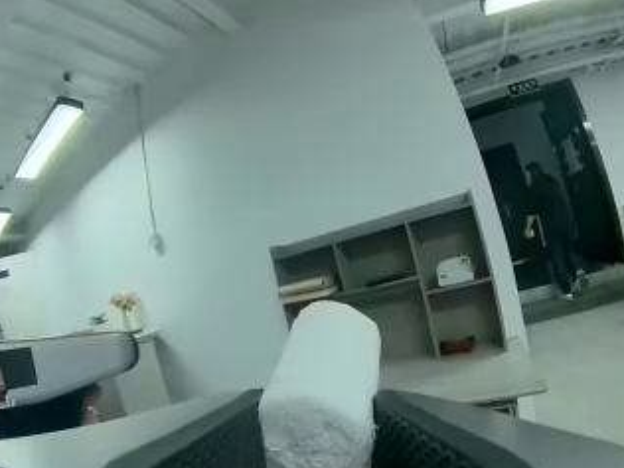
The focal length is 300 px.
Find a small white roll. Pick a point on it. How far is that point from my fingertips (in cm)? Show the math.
Where the fingertips would meet: pixel (307, 383), depth ≈ 10.7 cm
Small white roll: pixel (320, 390), depth ≈ 9.7 cm
Ahead = object depth - fingertip depth = 9.7 - 10.7 = -1.0 cm
Right of the fingertips ≈ 0.5 cm
Down from the fingertips ≈ -0.2 cm
Straight-line distance = sqrt(ahead^2 + right^2 + down^2) = sqrt((-1.0)^2 + 0.5^2 + (-0.2)^2) = 1.1 cm
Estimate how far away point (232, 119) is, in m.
1.54
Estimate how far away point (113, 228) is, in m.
2.04
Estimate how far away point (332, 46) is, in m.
1.30
